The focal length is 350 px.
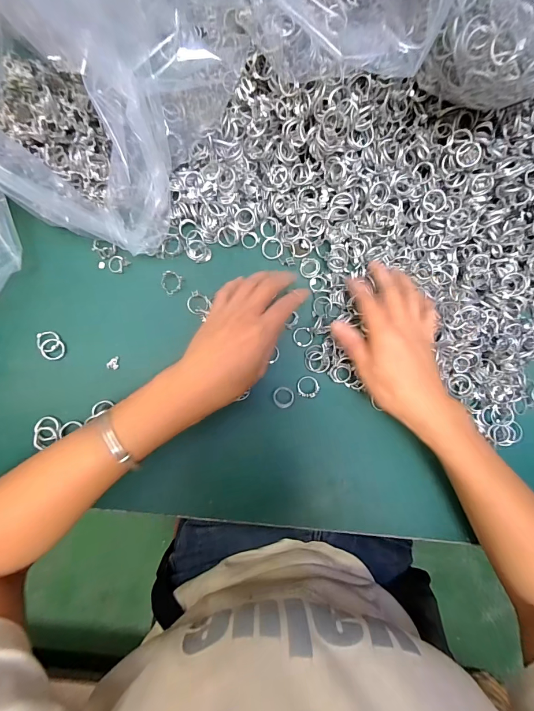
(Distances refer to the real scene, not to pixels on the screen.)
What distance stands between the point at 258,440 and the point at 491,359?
9.84 inches

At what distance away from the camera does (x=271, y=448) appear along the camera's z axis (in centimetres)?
34.6

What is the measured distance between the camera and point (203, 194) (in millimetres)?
355

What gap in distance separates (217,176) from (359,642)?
0.407 metres

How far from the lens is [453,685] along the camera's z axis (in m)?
0.214

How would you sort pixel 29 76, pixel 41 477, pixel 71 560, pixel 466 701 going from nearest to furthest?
1. pixel 466 701
2. pixel 41 477
3. pixel 29 76
4. pixel 71 560

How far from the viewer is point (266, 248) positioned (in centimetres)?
36.9

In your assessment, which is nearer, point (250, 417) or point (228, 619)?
point (228, 619)

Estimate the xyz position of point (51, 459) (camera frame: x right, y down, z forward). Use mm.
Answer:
(-164, 79, 264)

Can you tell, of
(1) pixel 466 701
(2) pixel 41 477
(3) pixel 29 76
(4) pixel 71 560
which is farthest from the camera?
(4) pixel 71 560

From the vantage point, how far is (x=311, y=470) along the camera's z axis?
0.348 meters

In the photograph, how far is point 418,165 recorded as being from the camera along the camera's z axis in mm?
341

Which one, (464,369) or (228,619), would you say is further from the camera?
(464,369)

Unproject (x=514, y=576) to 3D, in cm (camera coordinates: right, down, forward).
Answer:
(20.2, 18.1, 28.2)

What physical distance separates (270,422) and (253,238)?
0.637ft

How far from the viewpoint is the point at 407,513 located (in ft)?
1.124

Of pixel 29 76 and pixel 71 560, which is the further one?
pixel 71 560

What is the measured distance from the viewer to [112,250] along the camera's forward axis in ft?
1.165

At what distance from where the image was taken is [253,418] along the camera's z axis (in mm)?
344

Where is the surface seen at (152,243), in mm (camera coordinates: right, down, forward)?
(-117, -115, 354)

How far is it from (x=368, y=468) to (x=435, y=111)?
1.113 ft

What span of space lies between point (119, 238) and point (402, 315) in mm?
268

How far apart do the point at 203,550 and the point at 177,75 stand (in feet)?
1.749
